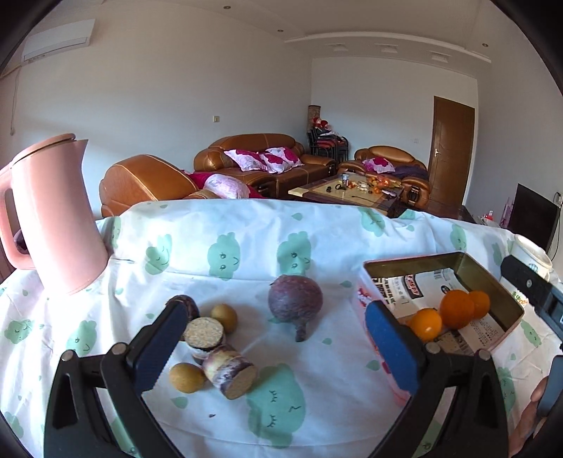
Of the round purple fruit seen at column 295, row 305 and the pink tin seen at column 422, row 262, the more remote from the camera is the pink tin.
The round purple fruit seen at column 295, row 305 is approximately 4.7 cm in width.
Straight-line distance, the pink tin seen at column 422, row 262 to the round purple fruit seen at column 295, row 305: 18.4 cm.
